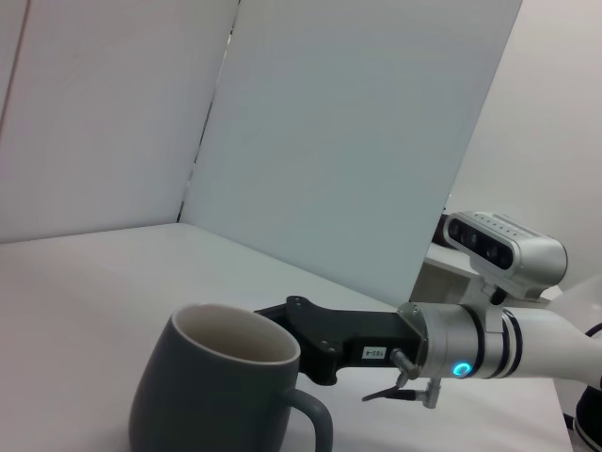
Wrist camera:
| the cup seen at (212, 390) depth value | 30cm |
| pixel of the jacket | not in the image |
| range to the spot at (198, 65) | 85cm |
